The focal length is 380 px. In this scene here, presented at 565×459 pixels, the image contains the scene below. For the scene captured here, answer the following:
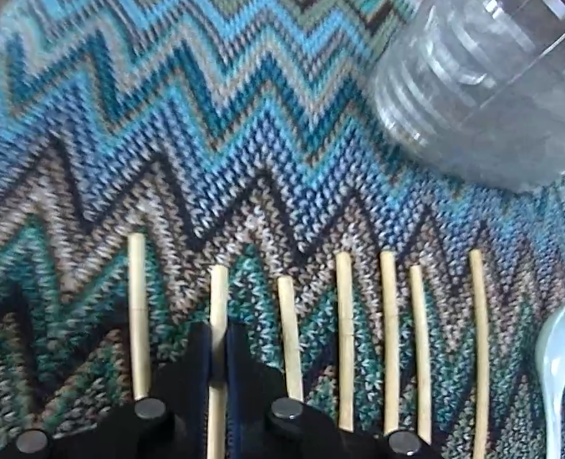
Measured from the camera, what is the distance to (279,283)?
5.65 inches

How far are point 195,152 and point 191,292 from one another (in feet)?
0.185

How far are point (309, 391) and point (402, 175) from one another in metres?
0.109

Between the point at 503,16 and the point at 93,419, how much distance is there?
201 millimetres

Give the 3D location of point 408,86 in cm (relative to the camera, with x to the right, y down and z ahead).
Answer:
(5.9, -6.4, 15.9)

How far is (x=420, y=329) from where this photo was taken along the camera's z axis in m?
0.156

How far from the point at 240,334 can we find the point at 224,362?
0.012 metres

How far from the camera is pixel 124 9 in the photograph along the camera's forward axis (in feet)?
0.530

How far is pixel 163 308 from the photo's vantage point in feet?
0.427

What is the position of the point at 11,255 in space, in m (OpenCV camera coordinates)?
(-0.097, 0.010, 0.112)

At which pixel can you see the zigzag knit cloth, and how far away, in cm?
(162,114), 15.1 cm

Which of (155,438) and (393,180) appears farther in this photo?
(393,180)

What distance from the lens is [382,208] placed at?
6.75 inches

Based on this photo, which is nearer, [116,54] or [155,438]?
[155,438]

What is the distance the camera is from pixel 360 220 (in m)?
0.166

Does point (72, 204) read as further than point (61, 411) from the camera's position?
Yes

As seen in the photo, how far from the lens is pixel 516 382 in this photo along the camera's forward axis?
0.172 metres

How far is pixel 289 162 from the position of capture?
162 millimetres
